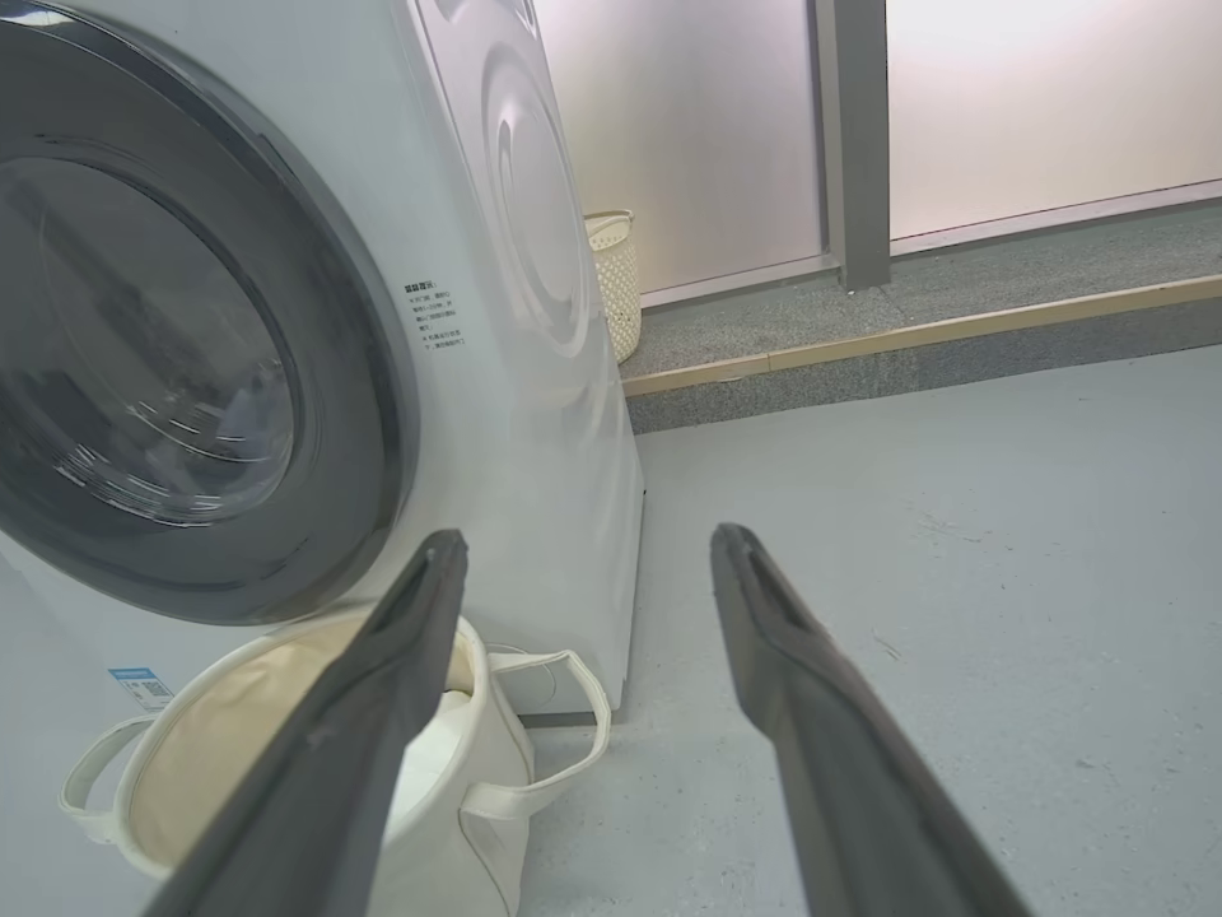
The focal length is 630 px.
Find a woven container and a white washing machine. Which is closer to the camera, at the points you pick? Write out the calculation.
Woven container: pixel (606, 224), depth ≈ 114.8 cm
White washing machine: pixel (187, 265), depth ≈ 45.8 cm
Compare the depths: 45.8 < 114.8
Closer: white washing machine
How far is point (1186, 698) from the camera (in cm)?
55.4
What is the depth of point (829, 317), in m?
1.209
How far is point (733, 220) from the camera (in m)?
1.382
